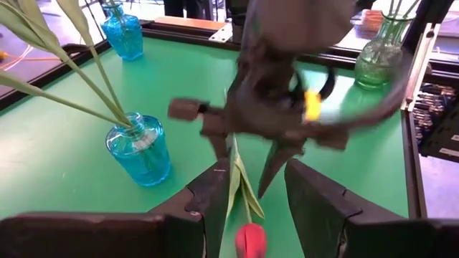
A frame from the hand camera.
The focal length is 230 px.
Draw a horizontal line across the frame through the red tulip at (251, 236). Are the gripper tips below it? No.
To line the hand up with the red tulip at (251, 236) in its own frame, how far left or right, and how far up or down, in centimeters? Go 0.9cm right and 11.5cm down.
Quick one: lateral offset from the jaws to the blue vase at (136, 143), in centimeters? It's 12.4cm left.
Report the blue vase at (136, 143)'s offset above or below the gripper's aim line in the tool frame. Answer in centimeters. It's 5.3cm down.
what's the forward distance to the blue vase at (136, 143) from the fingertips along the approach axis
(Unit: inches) That'd be 6.2in.
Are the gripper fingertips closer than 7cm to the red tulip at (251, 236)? No.
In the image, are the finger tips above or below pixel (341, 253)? In the image, the finger tips are above pixel (341, 253).
